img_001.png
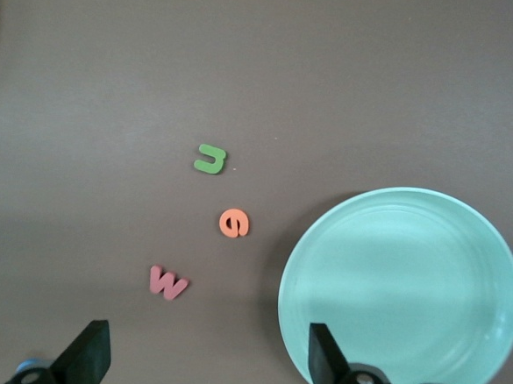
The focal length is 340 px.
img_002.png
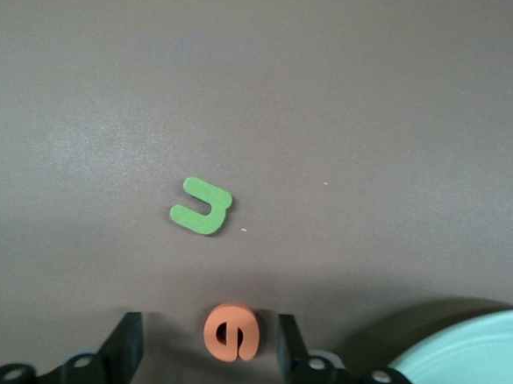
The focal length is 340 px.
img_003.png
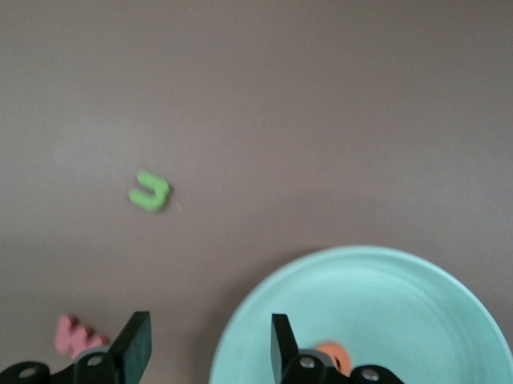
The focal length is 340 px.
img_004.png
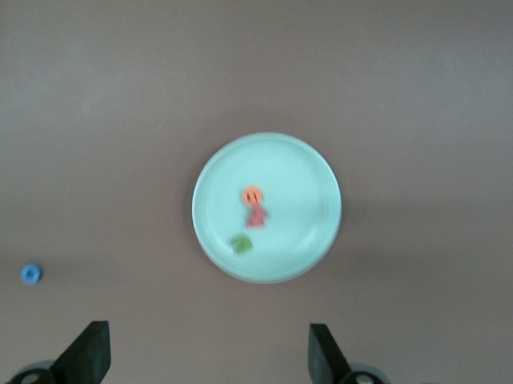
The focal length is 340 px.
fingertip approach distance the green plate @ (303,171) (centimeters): 30.2
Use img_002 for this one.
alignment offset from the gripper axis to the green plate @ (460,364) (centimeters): right by 11.2; down by 0.9
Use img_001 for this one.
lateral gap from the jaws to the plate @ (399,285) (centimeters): right by 15.8
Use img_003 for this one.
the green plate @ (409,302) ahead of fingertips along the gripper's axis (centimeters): 6.7
